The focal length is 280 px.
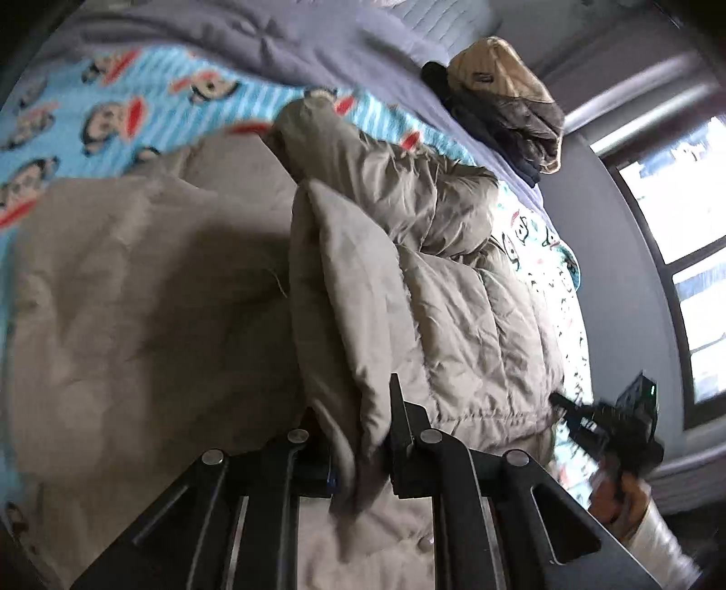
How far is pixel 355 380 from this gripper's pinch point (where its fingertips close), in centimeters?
4.3

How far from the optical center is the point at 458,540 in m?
0.040

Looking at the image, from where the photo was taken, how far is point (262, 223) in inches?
5.19

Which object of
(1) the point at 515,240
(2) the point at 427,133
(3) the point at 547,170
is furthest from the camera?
(3) the point at 547,170

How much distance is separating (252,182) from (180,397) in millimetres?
131

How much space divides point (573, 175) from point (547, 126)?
0.687 metres

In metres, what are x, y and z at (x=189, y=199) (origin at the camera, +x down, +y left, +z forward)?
(-0.056, 0.088, 0.112)

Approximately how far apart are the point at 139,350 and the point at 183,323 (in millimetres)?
25

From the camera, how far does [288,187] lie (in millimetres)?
167

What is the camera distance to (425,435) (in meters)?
0.076

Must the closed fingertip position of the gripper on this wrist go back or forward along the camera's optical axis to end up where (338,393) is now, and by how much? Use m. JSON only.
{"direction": "back", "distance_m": 0.041}

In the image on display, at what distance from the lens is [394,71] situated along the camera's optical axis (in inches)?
17.12

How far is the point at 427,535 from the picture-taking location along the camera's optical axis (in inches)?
5.81

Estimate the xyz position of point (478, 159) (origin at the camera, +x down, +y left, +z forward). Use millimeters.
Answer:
(-308, -229, 479)

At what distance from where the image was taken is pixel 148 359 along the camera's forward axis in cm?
9.2

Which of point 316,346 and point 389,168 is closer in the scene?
point 316,346

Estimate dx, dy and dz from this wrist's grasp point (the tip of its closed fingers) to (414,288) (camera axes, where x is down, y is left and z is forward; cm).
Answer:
(-4.8, -3.0, 3.9)

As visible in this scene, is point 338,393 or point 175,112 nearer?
point 338,393

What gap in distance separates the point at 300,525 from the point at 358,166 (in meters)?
0.227

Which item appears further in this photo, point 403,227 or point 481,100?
point 481,100

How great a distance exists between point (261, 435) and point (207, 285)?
0.228 ft

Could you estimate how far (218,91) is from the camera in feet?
0.633

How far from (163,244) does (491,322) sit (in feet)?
0.683

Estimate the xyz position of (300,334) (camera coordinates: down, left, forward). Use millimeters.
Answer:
(9, 23, 98)

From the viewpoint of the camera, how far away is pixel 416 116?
392mm

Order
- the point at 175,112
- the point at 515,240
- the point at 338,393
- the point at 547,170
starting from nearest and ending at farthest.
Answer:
the point at 338,393
the point at 175,112
the point at 515,240
the point at 547,170

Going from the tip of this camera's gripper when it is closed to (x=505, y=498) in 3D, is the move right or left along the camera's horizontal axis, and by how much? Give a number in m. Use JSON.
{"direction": "right", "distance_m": 0.037}
